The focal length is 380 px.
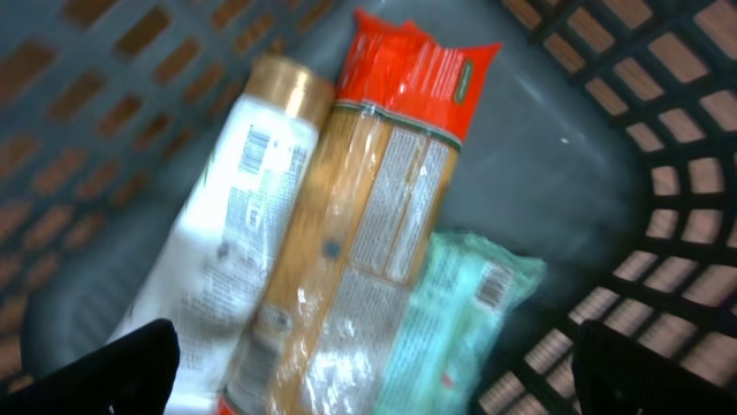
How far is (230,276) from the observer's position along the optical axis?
0.201 meters

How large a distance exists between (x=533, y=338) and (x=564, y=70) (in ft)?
0.523

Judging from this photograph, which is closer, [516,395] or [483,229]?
[516,395]

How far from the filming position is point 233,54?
0.186 metres

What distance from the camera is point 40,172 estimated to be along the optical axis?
6.28 inches

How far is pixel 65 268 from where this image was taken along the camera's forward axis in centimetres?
22.0

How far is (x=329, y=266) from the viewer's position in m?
0.200

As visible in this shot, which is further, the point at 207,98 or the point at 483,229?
the point at 483,229

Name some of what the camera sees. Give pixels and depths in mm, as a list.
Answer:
- red-topped packet (392, 219): 197 mm

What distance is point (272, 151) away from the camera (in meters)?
0.192

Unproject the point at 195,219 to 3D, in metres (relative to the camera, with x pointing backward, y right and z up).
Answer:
(-0.204, -0.096, -0.006)

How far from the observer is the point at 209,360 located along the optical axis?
0.204 metres

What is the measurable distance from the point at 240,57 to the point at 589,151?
0.212m

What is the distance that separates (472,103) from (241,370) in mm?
195

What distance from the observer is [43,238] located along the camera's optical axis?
0.623 feet

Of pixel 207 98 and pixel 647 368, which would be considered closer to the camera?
pixel 647 368

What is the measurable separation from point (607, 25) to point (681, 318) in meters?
0.142

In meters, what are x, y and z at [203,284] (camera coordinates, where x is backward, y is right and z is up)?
(-0.201, -0.090, -0.041)
